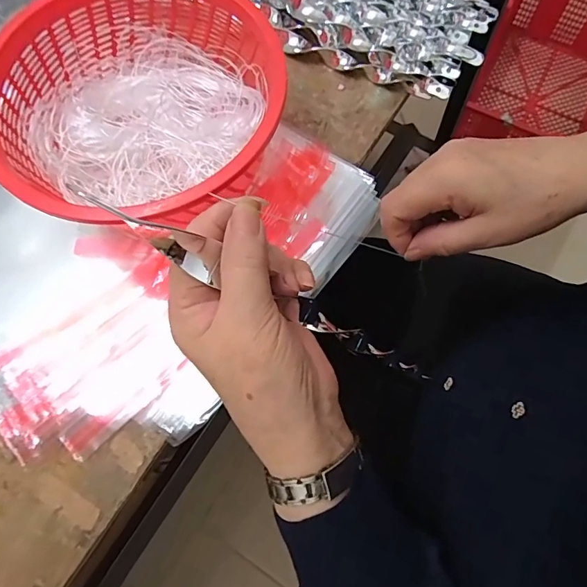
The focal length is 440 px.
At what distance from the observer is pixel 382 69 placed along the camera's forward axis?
0.345m

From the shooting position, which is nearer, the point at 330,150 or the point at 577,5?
the point at 330,150

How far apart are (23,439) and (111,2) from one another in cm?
29.4

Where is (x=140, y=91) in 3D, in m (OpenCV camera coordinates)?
(-0.110, -0.149, 0.328)

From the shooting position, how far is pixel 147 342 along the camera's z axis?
300mm

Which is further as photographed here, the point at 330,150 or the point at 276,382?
the point at 330,150

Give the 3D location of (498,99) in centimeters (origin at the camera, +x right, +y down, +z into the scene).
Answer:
(58.7, -55.2, 118.8)

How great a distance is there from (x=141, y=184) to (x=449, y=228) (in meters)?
0.211

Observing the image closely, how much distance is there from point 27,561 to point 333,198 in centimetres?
30.2

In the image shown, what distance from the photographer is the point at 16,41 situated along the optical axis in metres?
0.285

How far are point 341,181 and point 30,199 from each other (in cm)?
19.7

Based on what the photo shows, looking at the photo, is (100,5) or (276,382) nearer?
(276,382)

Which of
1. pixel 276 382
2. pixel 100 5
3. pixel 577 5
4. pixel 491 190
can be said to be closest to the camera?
pixel 276 382

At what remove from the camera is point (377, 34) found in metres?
0.346

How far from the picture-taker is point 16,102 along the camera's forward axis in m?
0.294

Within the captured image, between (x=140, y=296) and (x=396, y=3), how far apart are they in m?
0.316

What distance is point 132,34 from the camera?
1.067ft

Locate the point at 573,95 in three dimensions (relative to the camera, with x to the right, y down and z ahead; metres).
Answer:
(0.788, -0.556, 1.155)

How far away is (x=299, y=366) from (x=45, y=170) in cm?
22.0

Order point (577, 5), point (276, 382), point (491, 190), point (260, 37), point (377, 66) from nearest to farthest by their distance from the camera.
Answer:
1. point (276, 382)
2. point (491, 190)
3. point (260, 37)
4. point (377, 66)
5. point (577, 5)

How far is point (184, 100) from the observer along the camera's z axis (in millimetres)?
328

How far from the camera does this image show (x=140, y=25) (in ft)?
1.054

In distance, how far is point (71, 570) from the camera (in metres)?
0.278
